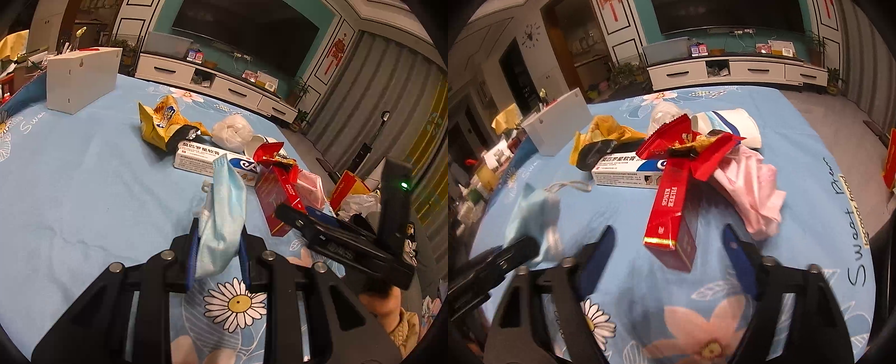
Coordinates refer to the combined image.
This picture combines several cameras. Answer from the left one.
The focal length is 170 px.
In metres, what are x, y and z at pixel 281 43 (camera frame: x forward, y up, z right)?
(1.499, 1.675, 0.791)

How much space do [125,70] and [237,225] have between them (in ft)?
5.598

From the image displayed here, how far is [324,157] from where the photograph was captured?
7.165ft

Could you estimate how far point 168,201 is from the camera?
0.196m

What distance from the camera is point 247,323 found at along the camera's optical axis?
0.123 metres

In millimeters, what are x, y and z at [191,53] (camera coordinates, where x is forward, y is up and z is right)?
(1410, 1296, -263)

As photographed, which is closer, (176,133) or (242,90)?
(176,133)

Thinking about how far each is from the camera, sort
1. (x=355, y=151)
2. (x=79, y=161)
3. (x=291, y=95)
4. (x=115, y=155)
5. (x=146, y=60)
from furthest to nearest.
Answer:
(x=291, y=95), (x=355, y=151), (x=146, y=60), (x=115, y=155), (x=79, y=161)

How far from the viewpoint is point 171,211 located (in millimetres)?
189

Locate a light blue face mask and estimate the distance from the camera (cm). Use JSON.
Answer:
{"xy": [224, 202], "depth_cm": 11.1}

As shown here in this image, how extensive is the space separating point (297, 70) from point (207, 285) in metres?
2.502

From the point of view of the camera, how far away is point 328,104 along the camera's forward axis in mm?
2079

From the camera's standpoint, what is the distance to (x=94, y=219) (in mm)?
141

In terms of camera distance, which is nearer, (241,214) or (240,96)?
(241,214)

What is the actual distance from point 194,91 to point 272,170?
177.9 centimetres

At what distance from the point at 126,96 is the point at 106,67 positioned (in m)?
0.101

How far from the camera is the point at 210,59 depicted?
1.643 meters

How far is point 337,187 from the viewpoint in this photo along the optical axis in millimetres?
1175
